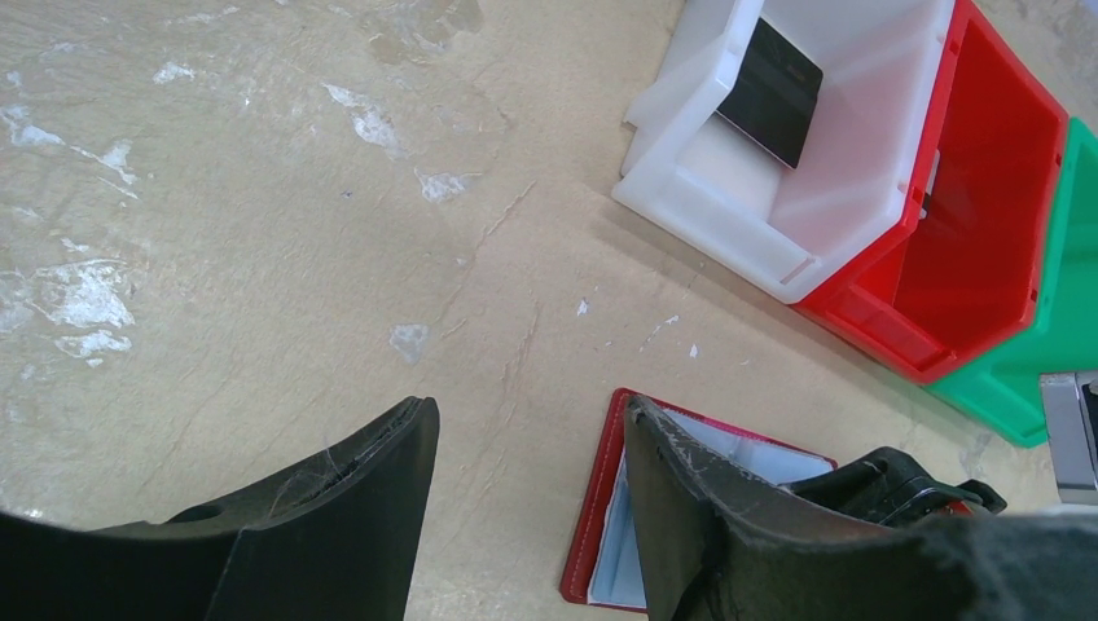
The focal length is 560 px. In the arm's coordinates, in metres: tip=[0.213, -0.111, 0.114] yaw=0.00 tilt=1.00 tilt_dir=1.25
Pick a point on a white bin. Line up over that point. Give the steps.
White bin: pixel (676, 186)
Going straight down, the gripper lands at: (433, 394)
Offset right in the picture: about 0.096 m
Offset up in the picture: about 0.093 m
Picture right, in the arm's axes = (cos(yaw), sin(yaw)) = (cos(0.00), sin(0.00)) = (1.000, 0.000)
Picture up, in the arm's axes = (-sin(yaw), cos(yaw)) = (0.000, 1.000)
Move = offset right * picture right + offset up * picture up = 0.096 * (1.000, 0.000) + 0.093 * (0.000, 1.000) = (0.096, 0.093) m
Goal = tip + move = (0.213, -0.111) + (0.096, 0.093) = (0.309, -0.018) m
Length of the move = sqrt(0.096^2 + 0.093^2) = 0.134 m
Lined up already (within 0.02 m)? 0.134 >= 0.02, so no
